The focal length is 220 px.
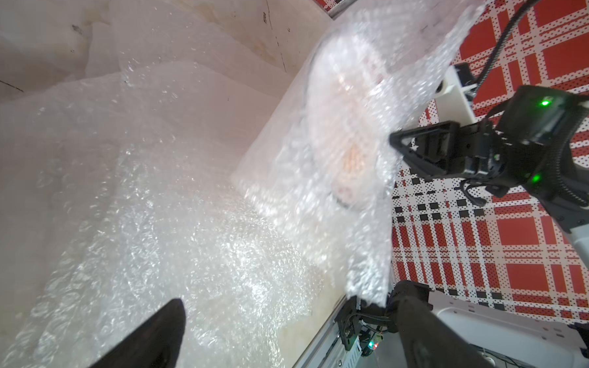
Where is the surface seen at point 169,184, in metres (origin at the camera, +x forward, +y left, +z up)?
(0.234, 0.134, 0.000)

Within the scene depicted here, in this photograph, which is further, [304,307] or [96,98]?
[304,307]

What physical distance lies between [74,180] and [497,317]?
1.948ft

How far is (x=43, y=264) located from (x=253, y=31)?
1.367 feet

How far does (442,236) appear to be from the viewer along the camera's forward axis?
684mm

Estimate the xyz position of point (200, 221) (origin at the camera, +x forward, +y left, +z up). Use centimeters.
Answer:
(25.3, 10.9, -4.0)

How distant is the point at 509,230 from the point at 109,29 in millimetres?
881

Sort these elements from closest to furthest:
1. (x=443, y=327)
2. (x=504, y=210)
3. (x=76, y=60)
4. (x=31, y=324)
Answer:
(x=443, y=327) < (x=31, y=324) < (x=76, y=60) < (x=504, y=210)

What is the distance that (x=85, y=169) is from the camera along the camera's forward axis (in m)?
0.184

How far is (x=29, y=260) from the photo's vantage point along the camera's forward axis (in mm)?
153

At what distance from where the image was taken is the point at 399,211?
2.461 ft

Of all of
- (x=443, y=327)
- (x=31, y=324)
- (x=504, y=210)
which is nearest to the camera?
(x=443, y=327)

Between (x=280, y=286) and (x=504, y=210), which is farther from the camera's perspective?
(x=504, y=210)

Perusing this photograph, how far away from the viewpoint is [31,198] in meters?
0.159

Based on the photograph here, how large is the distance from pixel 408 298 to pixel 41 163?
260mm

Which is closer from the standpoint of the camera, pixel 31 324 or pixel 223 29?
pixel 31 324

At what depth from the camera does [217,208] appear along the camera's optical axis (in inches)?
10.73

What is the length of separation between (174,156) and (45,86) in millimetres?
107

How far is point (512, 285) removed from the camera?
60.2 cm

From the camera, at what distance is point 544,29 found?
513 millimetres

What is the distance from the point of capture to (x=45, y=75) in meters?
0.177

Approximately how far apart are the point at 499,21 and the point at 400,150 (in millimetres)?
562

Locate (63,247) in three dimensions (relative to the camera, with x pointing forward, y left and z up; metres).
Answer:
(0.166, 0.178, -0.046)
